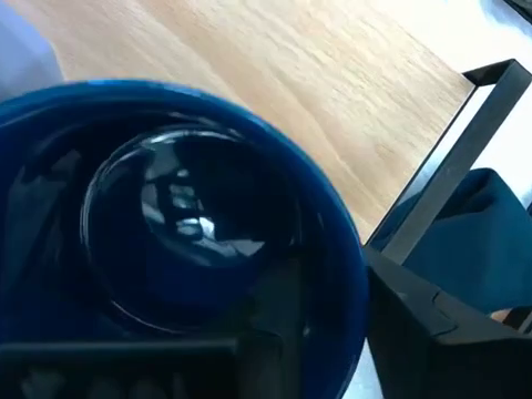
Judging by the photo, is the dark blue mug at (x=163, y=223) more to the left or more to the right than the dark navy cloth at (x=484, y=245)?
Left.

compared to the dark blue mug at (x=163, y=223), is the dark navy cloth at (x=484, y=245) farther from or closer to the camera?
Farther.

